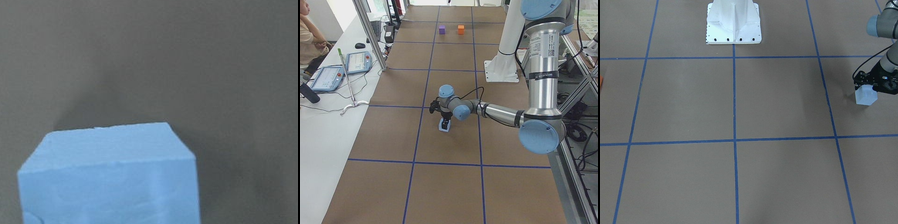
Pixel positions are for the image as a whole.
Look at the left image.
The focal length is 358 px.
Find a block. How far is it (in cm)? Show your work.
Location: (111, 187)
Opposite edges: (18, 185), (197, 185)
Apparent size = 197 - 18 = 179 px
Physical size ≈ 6.0 cm
Depth = focal length × physical size / apparent size = 358 × 6.0 / 179 = 12.0 cm
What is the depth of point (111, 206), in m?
0.120
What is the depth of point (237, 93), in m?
0.177
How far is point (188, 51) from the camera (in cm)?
17.8
